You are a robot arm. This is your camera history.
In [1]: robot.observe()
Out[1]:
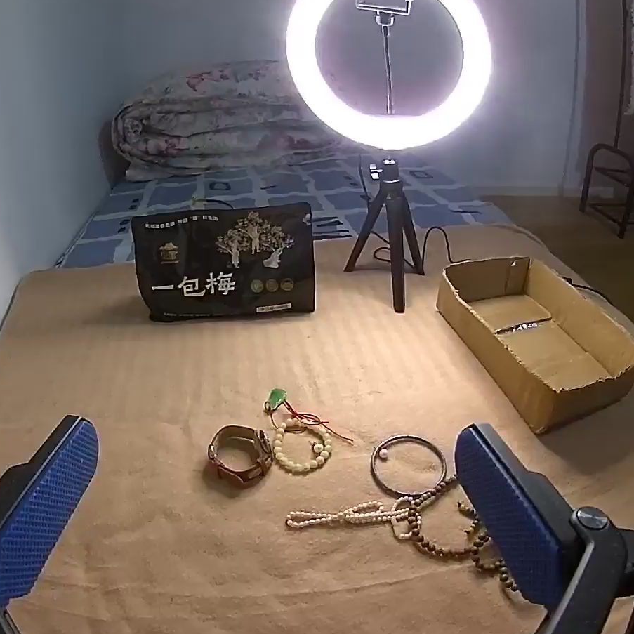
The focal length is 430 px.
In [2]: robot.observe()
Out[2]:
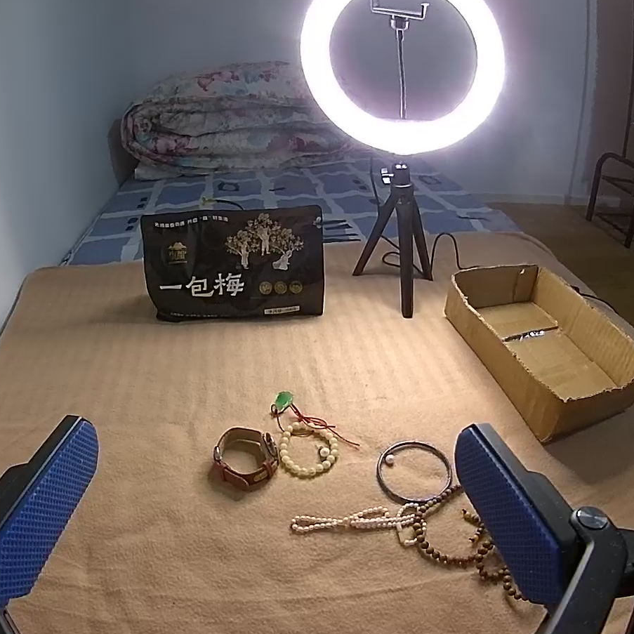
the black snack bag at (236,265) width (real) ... 14.1 cm
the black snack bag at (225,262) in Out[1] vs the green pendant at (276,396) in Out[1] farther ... the black snack bag
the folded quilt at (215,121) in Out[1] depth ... 118.7 cm
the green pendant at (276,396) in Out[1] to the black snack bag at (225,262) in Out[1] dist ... 19.5 cm
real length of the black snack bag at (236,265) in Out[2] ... 23.4 cm
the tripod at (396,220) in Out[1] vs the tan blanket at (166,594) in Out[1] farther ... the tripod
